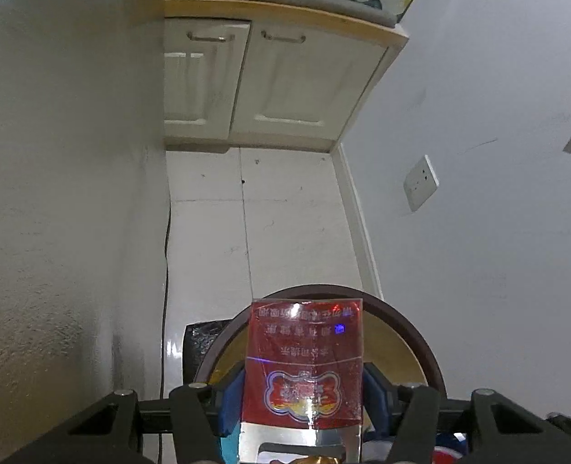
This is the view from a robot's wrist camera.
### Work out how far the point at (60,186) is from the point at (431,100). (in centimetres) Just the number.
68.7

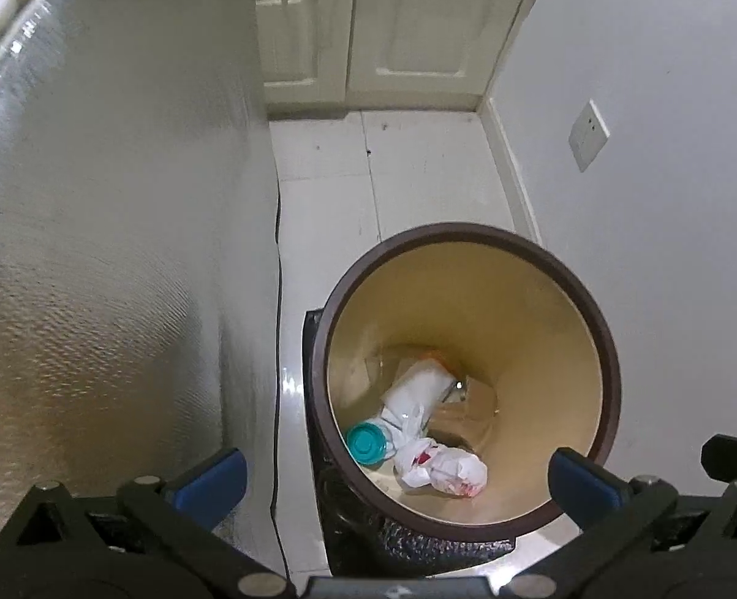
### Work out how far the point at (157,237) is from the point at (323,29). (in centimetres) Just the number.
74.7

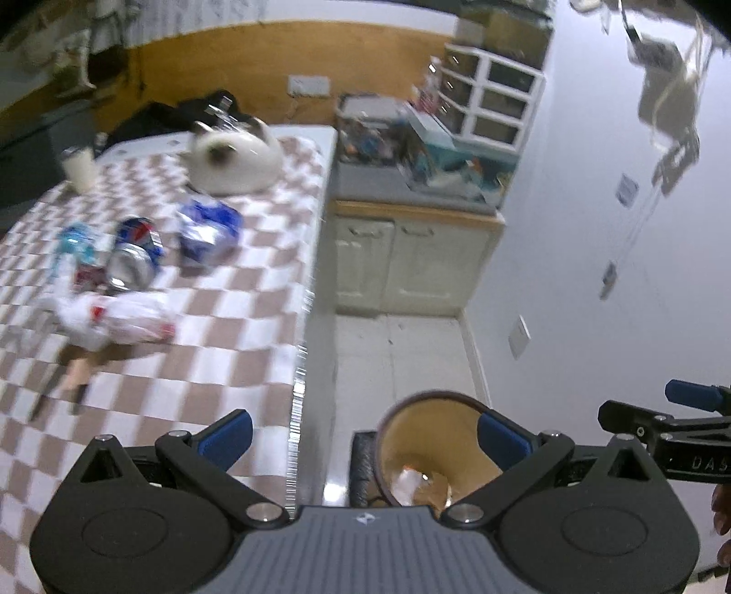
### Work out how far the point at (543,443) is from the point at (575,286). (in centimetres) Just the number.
74.1

